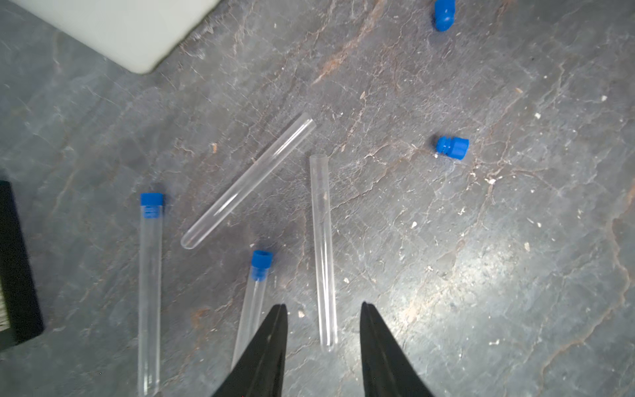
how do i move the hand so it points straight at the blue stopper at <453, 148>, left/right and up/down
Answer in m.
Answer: 0.103 m to the right, 0.039 m up
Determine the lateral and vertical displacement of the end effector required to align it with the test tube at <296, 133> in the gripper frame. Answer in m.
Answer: 0.021 m to the left, 0.046 m up
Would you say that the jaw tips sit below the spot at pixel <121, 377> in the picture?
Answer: no
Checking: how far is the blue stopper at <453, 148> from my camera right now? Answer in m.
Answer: approx. 0.173 m
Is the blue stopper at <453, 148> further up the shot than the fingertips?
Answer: yes
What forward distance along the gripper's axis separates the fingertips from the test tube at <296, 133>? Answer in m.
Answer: approx. 0.125 m
